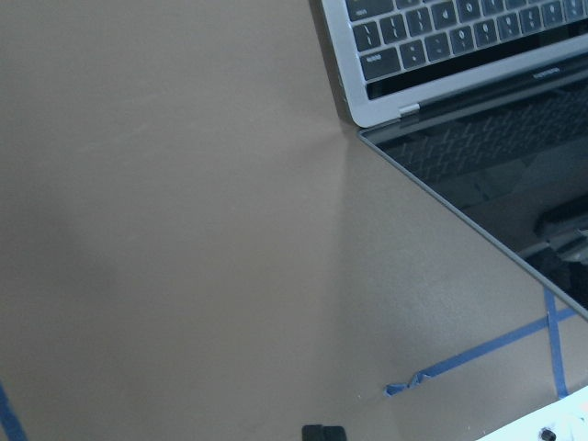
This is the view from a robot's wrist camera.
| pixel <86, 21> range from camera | 23.8 centimetres |
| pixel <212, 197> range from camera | 27.2 centimetres |
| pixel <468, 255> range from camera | 32.9 centimetres |
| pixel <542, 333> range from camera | 36.0 centimetres |
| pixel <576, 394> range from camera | 37.8 centimetres |
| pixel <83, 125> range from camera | 24.7 centimetres |
